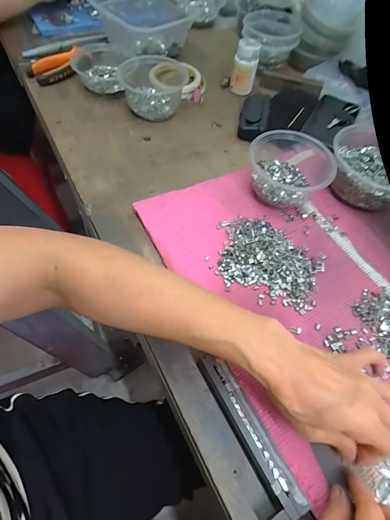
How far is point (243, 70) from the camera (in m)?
0.579
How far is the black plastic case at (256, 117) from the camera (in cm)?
54.9
